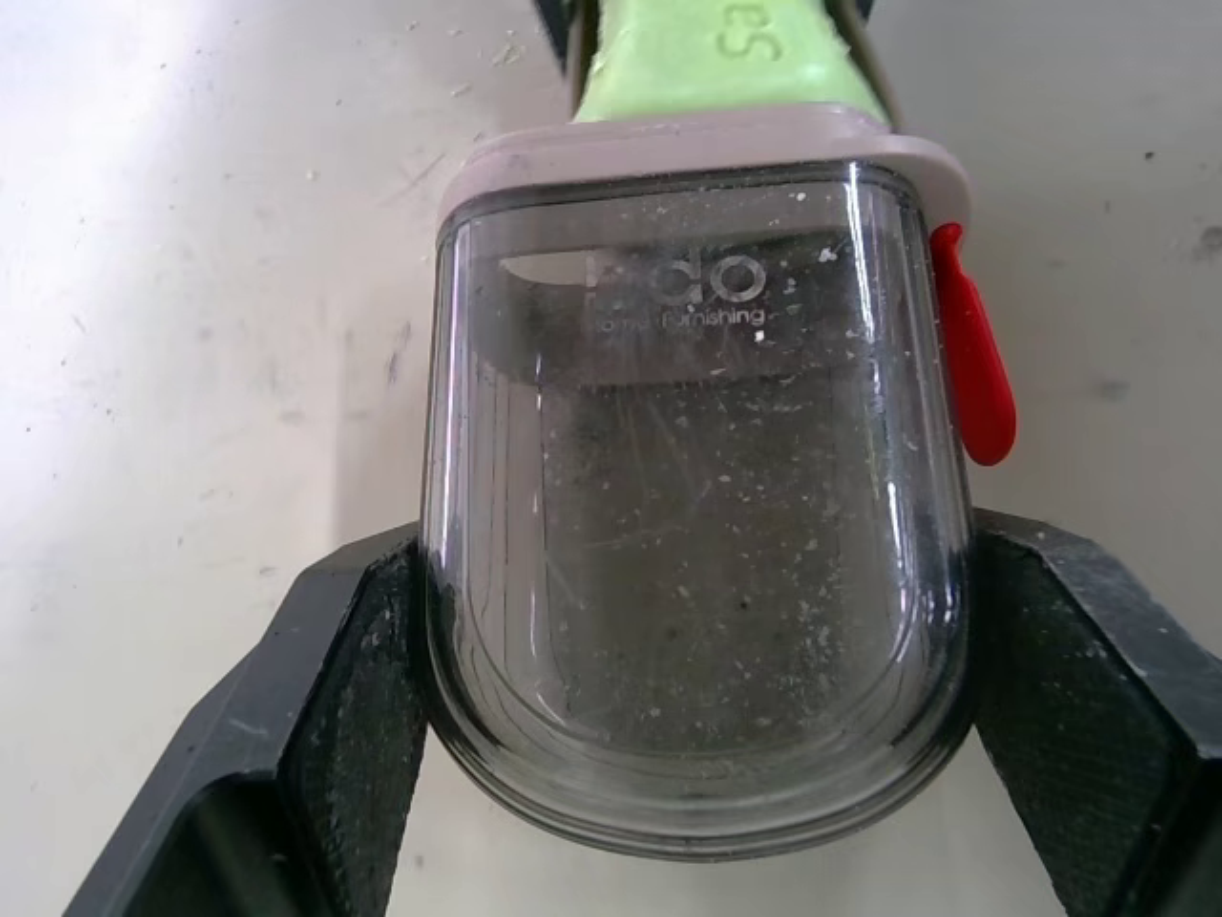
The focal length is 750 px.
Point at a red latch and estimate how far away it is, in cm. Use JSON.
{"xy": [972, 352], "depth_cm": 8.9}
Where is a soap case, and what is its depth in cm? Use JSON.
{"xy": [697, 575], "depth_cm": 8.1}
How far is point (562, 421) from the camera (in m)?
0.09
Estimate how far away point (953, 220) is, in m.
0.10
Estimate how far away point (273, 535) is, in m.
0.13
